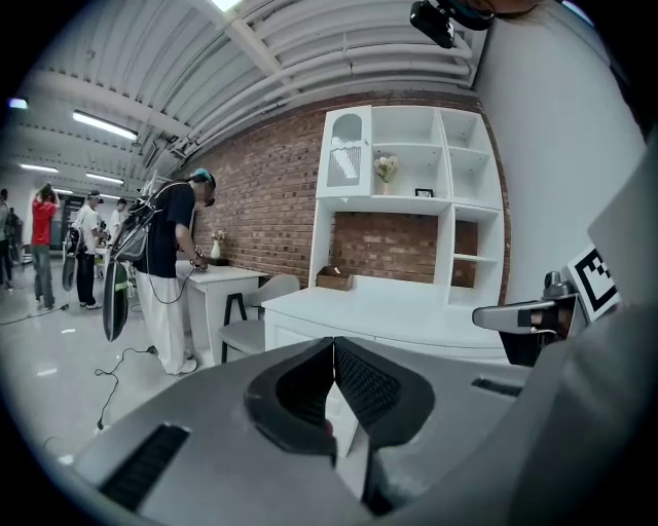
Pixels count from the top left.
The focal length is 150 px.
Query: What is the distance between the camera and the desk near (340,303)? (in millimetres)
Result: 636 mm
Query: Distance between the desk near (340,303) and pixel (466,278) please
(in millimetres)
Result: 884 mm
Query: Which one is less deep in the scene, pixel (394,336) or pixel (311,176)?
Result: pixel (394,336)
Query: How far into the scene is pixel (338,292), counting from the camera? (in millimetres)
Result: 840 mm
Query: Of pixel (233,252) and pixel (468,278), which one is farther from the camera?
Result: pixel (233,252)
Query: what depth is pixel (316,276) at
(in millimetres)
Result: 917 mm
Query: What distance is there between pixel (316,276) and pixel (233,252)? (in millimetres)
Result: 1163 mm
